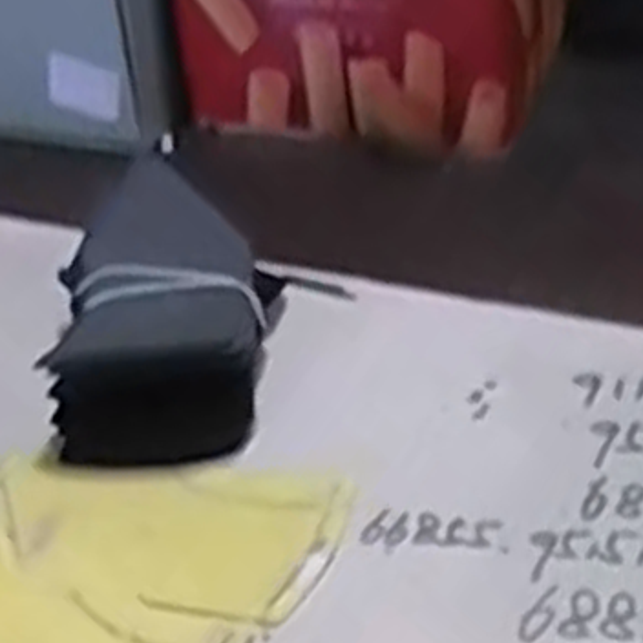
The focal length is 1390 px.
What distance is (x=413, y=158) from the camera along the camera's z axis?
727 mm

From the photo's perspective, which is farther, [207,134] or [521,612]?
[207,134]

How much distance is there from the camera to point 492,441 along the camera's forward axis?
53.5 cm

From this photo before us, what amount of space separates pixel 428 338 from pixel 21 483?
17.8 centimetres

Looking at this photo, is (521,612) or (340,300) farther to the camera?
(340,300)

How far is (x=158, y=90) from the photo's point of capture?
0.75m

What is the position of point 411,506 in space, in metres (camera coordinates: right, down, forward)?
(0.033, 0.069, 0.510)

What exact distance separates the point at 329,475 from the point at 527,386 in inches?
3.65

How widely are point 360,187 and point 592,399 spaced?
0.764 feet

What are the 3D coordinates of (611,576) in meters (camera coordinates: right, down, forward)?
(0.101, 0.089, 0.477)

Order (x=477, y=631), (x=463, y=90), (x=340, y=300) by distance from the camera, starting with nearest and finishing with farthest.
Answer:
(x=477, y=631) → (x=340, y=300) → (x=463, y=90)

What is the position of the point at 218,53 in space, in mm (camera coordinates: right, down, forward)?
(-53, -138, 732)

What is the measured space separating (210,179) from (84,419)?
10.19 inches

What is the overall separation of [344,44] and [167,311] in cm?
21.2

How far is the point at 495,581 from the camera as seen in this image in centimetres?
48.0

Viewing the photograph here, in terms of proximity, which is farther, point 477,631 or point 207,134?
point 207,134

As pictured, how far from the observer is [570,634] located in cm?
45.7

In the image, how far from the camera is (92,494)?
531mm

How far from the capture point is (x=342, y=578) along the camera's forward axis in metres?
0.49

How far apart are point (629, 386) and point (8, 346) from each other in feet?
0.88

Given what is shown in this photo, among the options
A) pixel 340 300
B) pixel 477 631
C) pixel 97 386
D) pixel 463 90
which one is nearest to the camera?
pixel 477 631

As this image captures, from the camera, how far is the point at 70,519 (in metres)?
0.52

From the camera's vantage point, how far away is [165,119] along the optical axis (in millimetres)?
758
